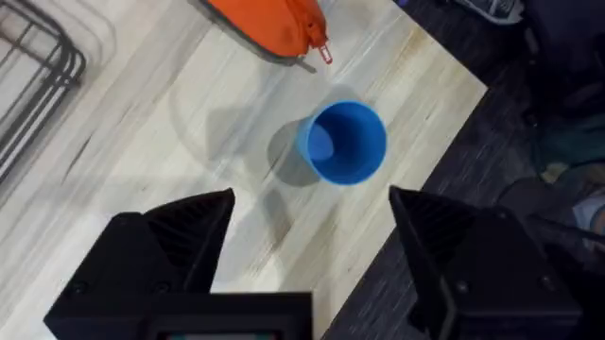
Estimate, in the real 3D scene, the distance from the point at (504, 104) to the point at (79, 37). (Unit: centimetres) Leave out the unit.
161.0
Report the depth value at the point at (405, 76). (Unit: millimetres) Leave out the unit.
423
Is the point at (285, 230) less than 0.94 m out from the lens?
yes
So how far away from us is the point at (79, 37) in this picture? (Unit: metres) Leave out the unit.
0.340
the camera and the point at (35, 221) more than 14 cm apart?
yes
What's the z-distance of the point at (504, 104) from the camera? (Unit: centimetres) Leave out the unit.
151.6
